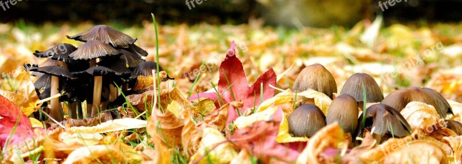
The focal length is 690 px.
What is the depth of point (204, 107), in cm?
52.6
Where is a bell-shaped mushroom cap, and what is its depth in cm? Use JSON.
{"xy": [104, 36], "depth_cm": 49.3}
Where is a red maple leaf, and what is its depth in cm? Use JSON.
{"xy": [239, 86], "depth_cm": 52.1}
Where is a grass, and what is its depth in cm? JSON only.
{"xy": [156, 60], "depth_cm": 48.3}
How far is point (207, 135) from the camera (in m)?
0.439
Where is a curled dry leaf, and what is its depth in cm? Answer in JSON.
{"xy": [110, 126], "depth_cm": 47.8}
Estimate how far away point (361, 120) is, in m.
0.451
